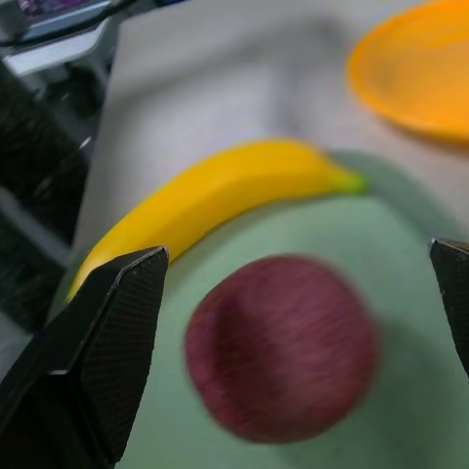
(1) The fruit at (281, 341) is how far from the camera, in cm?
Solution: About 10.5 cm
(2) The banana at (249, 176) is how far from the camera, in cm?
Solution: About 20.4 cm
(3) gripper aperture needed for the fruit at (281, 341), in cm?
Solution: About 5.3 cm
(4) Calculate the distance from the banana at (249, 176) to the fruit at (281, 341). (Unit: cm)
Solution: About 11.6 cm
